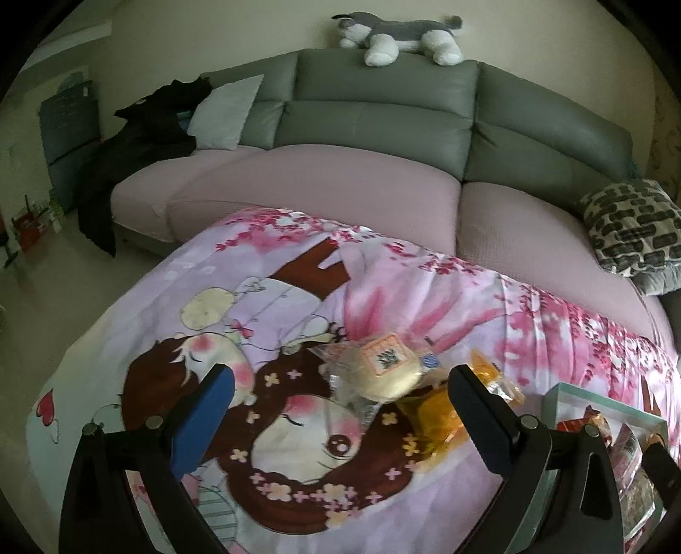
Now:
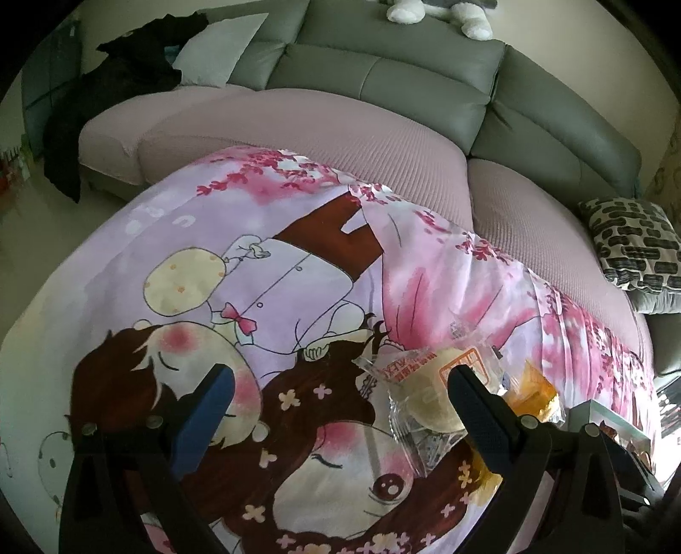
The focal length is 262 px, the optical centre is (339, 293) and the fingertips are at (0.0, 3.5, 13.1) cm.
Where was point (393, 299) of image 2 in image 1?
[352, 312]
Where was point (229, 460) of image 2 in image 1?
[228, 417]
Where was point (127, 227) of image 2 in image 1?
[166, 276]
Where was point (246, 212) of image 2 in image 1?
[250, 260]
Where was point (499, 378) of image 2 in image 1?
[420, 357]
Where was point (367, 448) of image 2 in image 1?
[324, 414]
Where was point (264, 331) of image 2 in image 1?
[257, 336]
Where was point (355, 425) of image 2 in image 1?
[315, 397]
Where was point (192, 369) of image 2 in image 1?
[210, 361]
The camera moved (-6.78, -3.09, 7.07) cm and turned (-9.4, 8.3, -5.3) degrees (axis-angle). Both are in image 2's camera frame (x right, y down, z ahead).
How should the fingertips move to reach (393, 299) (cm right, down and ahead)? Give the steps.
Same point in image 1: (352, 312)
Lens distortion: small
With the camera's turn undone = (352, 312) rotated by (9.4, -8.3, 5.3) degrees = (314, 268)
Disparity in x = 314 - 393 = -79 px
Pixels from centre = 314 - 339 = -25 px
Depth = (focal length * move right - pixels from centre * move ahead) / disparity = (262 * (-6.78) - (-25) * 7.07) / (-79) = (-1776.36 - (-176.75)) / (-79) = -1599.61 / (-79) = 20.2 cm
Right of the camera = (x - centre x) * depth / focal length = (393 - 339) * 20.2 / 262 = 4.2 cm
Down from the camera = (y - centre y) * depth / focal length = (299 - 293) * 20.2 / 262 = 0.5 cm
From the fingertips = (right, down, depth) - fingertips = (4.2, 0.5, 20.2) - (0.0, 3.5, 13.1) = (4.2, -3.0, 7.1) cm
Between the fingers? no
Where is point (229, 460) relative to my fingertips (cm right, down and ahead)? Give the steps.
Same point in image 1: (228, 417)
Lens distortion: too large to triangulate
Estimated depth ≈ 11.7 cm
Right of the camera ≈ -6.2 cm
Down from the camera ≈ 9.4 cm
From the fingertips = (right, down, depth) - fingertips = (-6.2, 9.4, 11.7) - (0.0, 3.5, 13.1) = (-6.2, 5.9, -1.4) cm
Between the fingers? no
